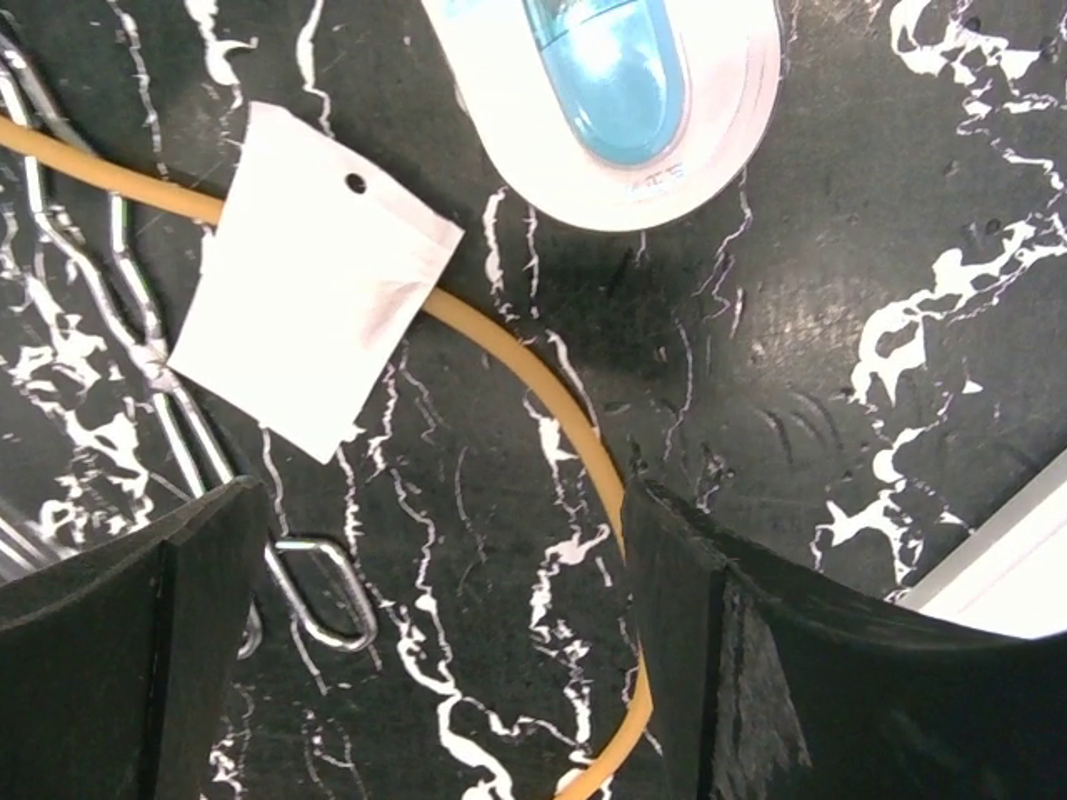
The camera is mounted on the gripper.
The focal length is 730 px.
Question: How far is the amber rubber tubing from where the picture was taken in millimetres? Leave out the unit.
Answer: 199

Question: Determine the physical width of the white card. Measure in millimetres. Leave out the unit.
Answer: 58

